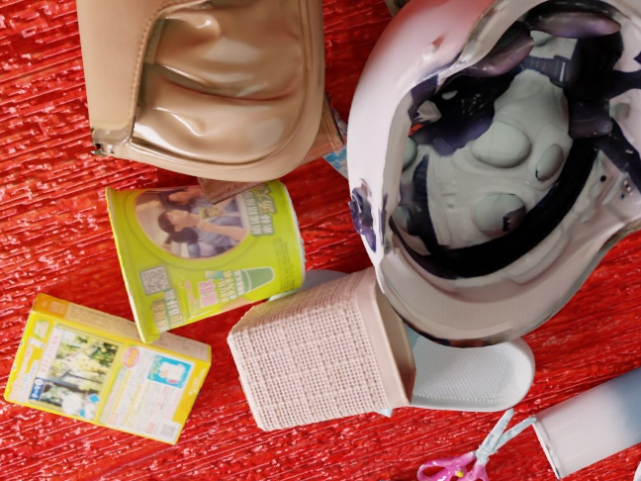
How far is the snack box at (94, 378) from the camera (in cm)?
72.4
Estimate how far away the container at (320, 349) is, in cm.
65.2
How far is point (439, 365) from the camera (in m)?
0.707
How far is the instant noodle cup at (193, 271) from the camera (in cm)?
65.0
